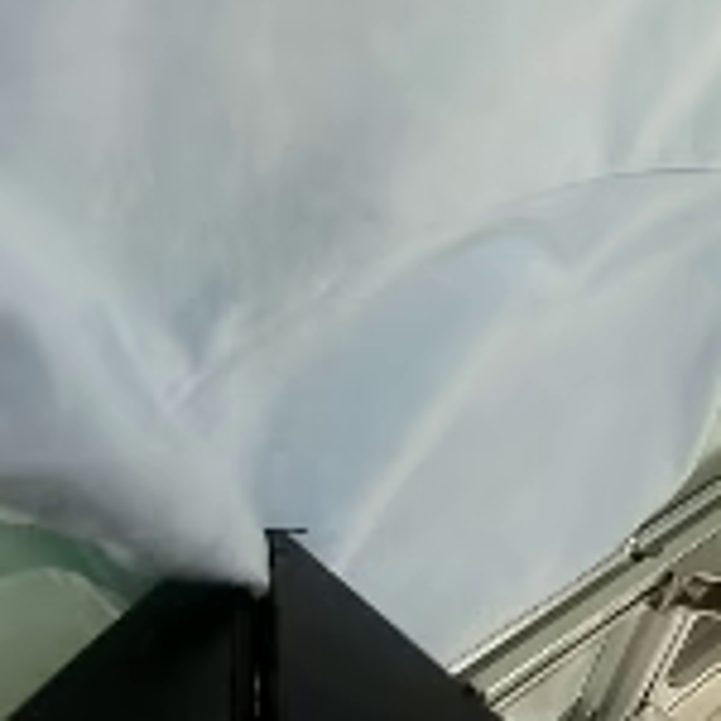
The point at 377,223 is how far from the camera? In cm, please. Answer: 18.5 centimetres.
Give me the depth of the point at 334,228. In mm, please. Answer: 179 millimetres.
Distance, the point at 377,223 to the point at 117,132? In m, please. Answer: 0.056 metres.
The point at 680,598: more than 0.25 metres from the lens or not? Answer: Yes.
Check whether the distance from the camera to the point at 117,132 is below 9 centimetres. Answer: No.
